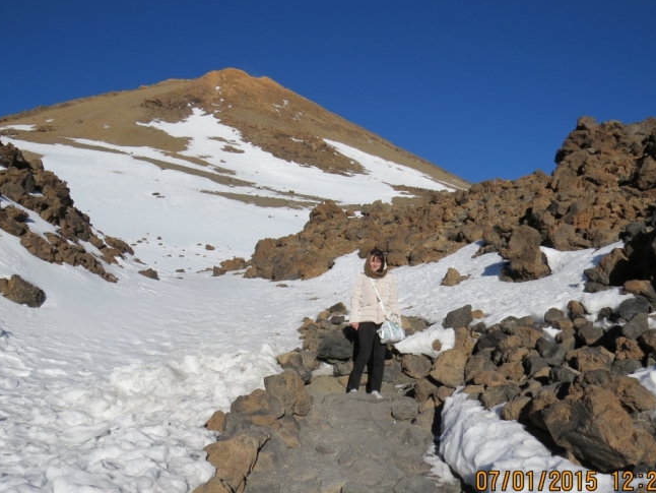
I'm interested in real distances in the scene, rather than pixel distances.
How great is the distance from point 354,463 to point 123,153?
177 feet

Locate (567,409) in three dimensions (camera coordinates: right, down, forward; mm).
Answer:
(1991, 1355, 4245)

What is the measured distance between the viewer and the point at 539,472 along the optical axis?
3982 millimetres

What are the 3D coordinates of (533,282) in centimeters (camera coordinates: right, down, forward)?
(387, 68, 967)

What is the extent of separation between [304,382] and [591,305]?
4.22 metres

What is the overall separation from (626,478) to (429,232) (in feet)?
44.5

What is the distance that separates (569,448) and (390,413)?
247 centimetres

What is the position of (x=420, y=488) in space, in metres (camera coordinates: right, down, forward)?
(0.84, 2.19, 4.57)

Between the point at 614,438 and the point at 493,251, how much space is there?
30.3 feet

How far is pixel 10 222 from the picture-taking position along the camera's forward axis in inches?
468

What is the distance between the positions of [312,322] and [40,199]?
10461 millimetres

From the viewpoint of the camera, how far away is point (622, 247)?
27.6 ft

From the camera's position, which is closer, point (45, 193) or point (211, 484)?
point (211, 484)

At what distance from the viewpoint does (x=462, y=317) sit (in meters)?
8.20

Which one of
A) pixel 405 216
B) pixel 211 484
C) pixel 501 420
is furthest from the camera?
pixel 405 216

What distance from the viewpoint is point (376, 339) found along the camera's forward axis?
682cm

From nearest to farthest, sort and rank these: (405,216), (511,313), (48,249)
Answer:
(511,313), (48,249), (405,216)

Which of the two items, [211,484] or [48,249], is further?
[48,249]

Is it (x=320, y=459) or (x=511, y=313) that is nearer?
(x=320, y=459)

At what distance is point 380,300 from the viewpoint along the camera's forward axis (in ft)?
22.2

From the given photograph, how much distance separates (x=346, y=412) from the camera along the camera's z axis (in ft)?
20.6

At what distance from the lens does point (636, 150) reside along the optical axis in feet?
47.8

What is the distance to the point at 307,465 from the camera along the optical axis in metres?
5.03
